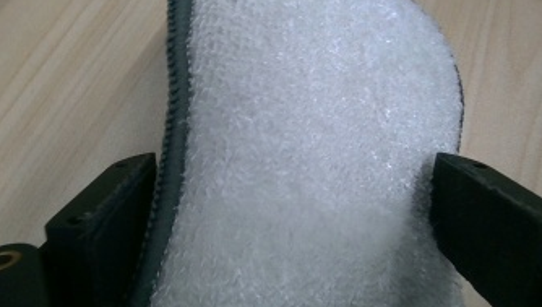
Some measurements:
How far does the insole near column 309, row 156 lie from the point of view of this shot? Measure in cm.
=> Estimated at 7.9 cm.
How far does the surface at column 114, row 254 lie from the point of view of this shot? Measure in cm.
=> 6.8 cm, roughly.
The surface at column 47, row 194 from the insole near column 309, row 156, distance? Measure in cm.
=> It's about 8.0 cm.
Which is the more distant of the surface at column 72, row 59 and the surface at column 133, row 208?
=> Farther: the surface at column 72, row 59
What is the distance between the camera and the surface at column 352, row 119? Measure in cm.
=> Around 8.5 cm.
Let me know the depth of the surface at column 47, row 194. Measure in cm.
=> Estimated at 10.4 cm.
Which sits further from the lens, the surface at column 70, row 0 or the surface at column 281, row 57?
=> The surface at column 70, row 0 is deeper.
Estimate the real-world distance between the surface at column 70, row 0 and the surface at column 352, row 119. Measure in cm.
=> I get 11.1 cm.
